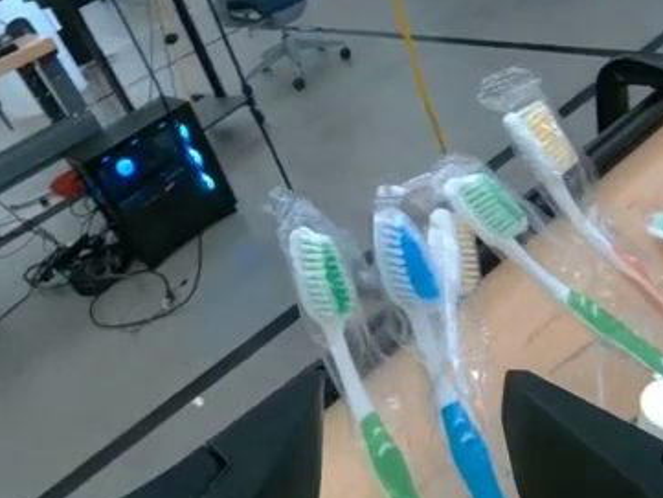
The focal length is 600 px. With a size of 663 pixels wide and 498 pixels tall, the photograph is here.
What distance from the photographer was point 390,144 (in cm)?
250.3

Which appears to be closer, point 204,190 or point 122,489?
point 122,489

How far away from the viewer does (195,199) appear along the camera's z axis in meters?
2.39

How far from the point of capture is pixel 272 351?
169.5cm

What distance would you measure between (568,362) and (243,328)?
1.57m

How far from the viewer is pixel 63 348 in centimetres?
208.5

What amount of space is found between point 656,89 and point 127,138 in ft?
6.49

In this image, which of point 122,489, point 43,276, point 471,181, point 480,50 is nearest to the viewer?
point 471,181

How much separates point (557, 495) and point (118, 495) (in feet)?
5.22

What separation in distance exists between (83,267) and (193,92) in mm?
1307

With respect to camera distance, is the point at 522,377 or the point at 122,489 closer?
the point at 522,377

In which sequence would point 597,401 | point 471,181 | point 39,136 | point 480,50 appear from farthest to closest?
point 480,50, point 39,136, point 597,401, point 471,181

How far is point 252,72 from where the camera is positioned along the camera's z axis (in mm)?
3538

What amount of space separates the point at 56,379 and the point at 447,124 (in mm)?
1759

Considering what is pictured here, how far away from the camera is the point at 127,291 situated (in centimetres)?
224.3

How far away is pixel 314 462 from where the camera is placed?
0.09m

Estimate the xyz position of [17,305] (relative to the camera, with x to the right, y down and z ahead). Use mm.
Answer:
(-1272, 234, 2442)

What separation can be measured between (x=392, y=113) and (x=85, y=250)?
4.796ft

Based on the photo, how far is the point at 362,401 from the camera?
18.7 cm

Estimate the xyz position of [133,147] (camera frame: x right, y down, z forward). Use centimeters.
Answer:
(-71.6, -36.2, 220.6)

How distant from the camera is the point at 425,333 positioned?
0.18 meters

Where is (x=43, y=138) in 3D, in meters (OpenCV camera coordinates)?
(-1.053, -0.399, 2.238)

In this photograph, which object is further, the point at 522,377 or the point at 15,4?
the point at 15,4
